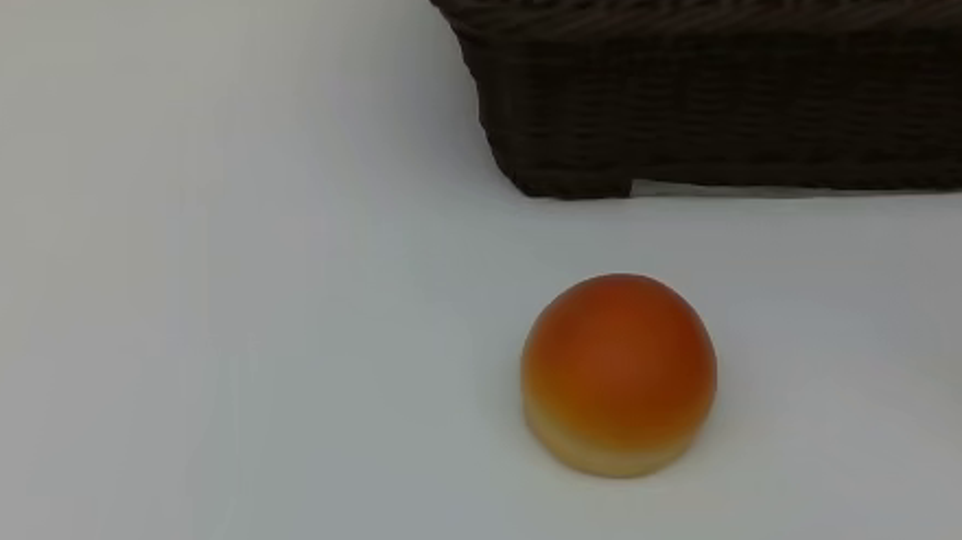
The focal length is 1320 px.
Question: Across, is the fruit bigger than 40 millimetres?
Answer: yes

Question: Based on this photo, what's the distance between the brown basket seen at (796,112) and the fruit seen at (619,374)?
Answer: A string stretched from the brown basket to the fruit would measure 135 millimetres.

